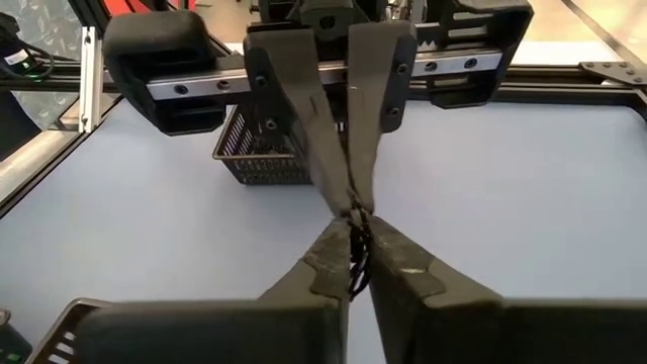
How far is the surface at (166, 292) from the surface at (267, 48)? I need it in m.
Approximately 0.242 m.
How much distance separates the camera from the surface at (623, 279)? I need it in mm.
Approximately 259 mm.
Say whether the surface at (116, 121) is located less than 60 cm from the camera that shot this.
yes
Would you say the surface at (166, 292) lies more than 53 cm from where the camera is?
no
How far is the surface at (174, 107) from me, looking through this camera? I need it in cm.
That's 16.4 cm.
